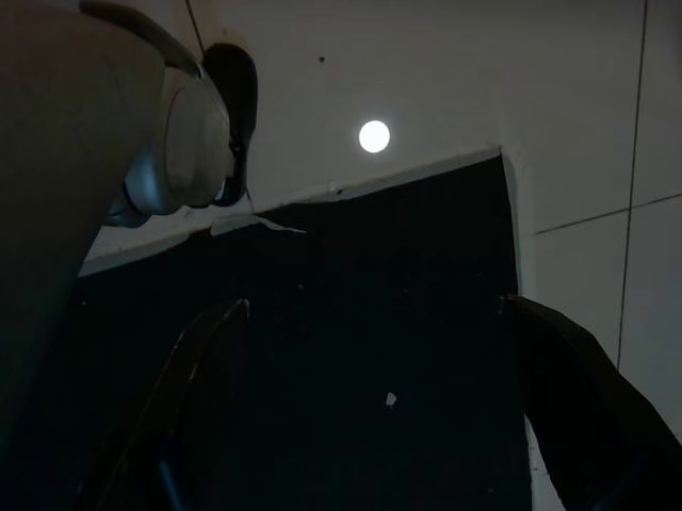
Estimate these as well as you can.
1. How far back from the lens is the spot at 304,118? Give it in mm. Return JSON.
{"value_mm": 561}
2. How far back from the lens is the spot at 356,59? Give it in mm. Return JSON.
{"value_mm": 547}
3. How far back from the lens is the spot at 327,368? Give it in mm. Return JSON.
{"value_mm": 616}
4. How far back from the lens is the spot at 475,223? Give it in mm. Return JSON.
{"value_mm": 604}
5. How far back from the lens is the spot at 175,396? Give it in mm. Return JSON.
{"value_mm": 70}
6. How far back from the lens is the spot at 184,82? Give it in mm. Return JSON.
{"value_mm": 217}
